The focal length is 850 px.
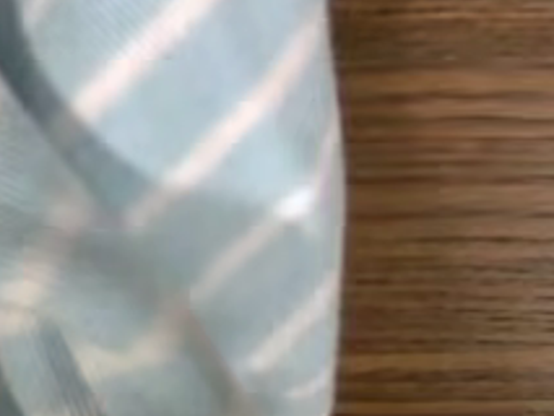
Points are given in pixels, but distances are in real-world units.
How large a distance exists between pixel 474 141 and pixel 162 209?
0.034 m

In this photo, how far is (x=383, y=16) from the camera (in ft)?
0.274

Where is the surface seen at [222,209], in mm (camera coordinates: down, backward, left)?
(0, -79, 5)

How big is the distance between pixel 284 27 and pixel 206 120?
0.035ft

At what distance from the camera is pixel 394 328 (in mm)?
101

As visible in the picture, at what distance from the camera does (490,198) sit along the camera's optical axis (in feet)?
0.307

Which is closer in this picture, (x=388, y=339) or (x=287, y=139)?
(x=287, y=139)

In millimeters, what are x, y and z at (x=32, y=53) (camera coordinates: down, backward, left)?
(-14, -72, 22)

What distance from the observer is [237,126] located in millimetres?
75

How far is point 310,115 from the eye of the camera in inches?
3.03

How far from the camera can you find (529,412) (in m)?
0.108

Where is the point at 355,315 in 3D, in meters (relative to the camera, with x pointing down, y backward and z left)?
(0.013, -0.100, -0.009)

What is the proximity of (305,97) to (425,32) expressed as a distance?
0.054 feet

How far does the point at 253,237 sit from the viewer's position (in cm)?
8.1

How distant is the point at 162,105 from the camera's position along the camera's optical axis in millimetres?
74

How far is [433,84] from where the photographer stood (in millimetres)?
87

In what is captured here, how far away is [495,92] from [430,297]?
25mm
